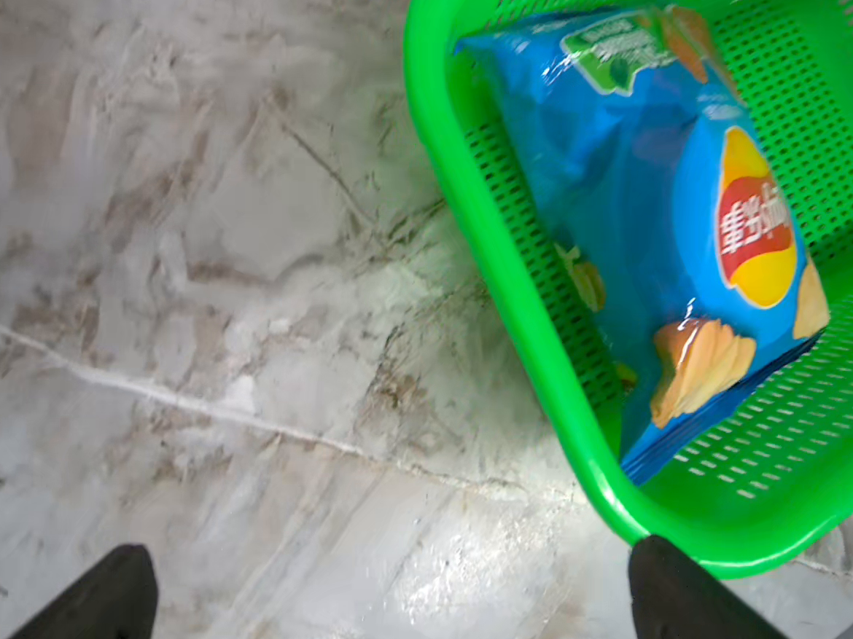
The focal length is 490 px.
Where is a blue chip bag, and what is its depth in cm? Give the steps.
Location: (663, 212)
Endpoints: (579, 14), (735, 408)
Apparent span = sqrt((735 - 579)^2 + (408 - 14)^2) = 424 px
Physical span: about 18.5 cm
Depth = focal length * physical span / apparent span = 490 * 18.5 / 424 = 21.4 cm
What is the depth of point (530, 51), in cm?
21.2
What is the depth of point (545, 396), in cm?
18.0
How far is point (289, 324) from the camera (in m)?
0.258
